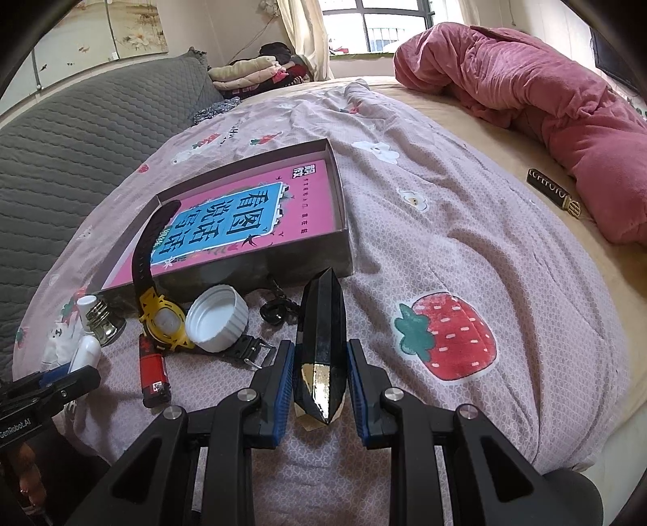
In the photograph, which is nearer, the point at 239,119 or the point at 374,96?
the point at 374,96

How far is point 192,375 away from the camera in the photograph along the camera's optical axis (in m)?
0.156

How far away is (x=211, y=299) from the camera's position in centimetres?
18.1

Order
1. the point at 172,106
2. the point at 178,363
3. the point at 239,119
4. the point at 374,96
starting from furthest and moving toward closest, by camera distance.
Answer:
the point at 172,106 → the point at 239,119 → the point at 374,96 → the point at 178,363

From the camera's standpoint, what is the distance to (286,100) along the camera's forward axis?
679 mm

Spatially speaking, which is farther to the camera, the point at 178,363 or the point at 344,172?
the point at 344,172

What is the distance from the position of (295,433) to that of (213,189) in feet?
1.180

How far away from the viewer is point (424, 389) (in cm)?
11.6

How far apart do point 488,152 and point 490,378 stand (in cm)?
39.6

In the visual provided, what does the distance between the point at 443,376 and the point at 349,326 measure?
0.068m

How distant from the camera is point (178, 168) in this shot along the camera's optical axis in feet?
1.582

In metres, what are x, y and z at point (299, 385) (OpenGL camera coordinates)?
(-0.010, -0.045, -0.103)

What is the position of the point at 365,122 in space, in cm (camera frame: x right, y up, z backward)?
(9.4, 34.3, -44.5)

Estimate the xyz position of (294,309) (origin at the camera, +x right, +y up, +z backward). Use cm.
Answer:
(-1.9, -1.8, -16.6)

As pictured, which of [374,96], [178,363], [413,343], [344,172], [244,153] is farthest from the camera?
[374,96]

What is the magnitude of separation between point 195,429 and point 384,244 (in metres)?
0.164

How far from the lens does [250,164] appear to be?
325mm

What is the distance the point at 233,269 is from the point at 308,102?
0.677 m

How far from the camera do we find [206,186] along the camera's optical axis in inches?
13.49

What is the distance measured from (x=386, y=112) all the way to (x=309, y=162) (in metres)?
0.235

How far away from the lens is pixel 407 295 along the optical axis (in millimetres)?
154

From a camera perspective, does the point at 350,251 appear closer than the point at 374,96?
Yes

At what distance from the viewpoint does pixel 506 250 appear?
6.14 inches
